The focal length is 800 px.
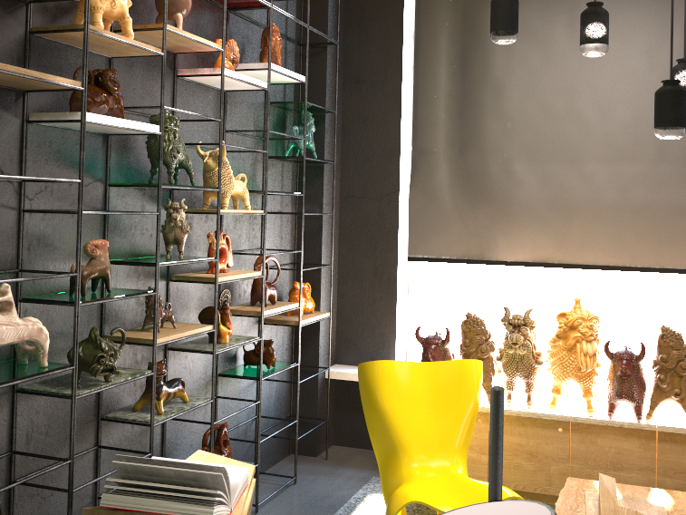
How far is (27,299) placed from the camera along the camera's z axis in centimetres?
307

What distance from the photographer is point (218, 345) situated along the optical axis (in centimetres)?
409

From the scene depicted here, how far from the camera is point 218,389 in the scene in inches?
178

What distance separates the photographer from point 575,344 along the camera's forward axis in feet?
14.4

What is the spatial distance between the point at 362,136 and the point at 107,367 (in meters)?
2.89

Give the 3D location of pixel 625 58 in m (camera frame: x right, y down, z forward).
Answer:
(1.77, -1.24, 4.87)

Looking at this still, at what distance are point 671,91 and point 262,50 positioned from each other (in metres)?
2.33

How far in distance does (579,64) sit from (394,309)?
6.63 ft

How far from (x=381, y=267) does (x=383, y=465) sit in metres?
1.73

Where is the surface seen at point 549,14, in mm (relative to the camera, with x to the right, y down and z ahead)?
(1333, -1567, 5017)

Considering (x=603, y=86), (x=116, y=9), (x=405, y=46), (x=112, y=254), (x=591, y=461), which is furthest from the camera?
(x=405, y=46)

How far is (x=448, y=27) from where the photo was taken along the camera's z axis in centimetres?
526

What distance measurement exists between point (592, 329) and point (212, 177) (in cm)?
219

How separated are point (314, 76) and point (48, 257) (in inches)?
103

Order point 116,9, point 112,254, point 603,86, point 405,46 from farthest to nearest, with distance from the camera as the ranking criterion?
point 405,46, point 603,86, point 112,254, point 116,9

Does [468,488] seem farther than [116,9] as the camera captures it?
Yes

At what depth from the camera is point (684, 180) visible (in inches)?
189

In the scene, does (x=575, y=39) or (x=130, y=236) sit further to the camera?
(x=575, y=39)

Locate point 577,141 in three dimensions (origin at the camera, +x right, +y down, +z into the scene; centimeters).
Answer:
(149, -73, 501)

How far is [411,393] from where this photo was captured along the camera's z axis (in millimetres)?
4093

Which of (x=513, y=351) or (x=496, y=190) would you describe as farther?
(x=496, y=190)

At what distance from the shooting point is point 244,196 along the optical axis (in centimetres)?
423

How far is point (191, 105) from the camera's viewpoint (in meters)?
4.10
